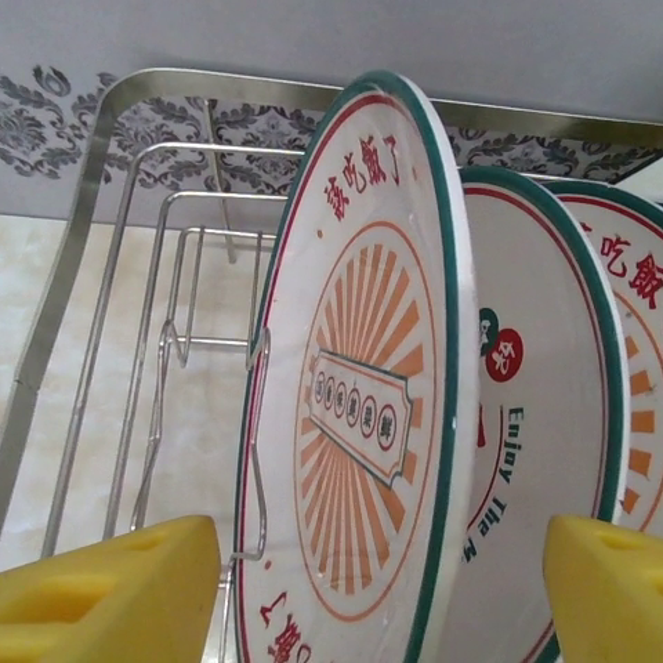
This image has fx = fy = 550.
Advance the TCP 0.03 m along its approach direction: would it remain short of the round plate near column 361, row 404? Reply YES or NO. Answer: YES
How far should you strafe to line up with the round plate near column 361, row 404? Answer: 0.006 m to the left
